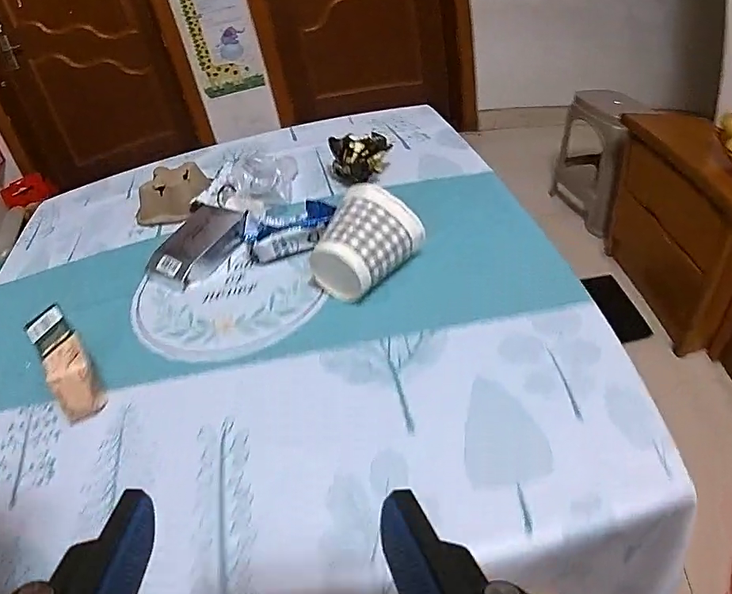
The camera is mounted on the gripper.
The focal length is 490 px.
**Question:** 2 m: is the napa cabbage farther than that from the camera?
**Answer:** I'd need a view that shows the napa cabbage, and this one doesn't.

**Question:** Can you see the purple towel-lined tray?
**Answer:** No

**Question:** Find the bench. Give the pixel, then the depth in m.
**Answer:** (x=600, y=107), 1.38 m

